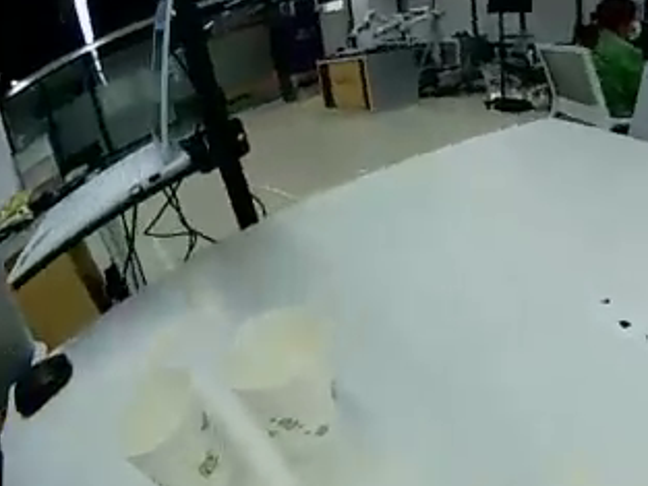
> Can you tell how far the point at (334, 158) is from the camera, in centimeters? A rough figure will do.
About 331 cm.
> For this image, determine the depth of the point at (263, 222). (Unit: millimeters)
About 672 mm.
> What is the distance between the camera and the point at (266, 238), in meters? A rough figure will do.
About 0.62 m.
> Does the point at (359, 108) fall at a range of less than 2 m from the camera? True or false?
False.
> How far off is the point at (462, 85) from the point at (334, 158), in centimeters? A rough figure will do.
About 237 cm.
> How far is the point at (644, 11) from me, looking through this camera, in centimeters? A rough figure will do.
About 321 cm.
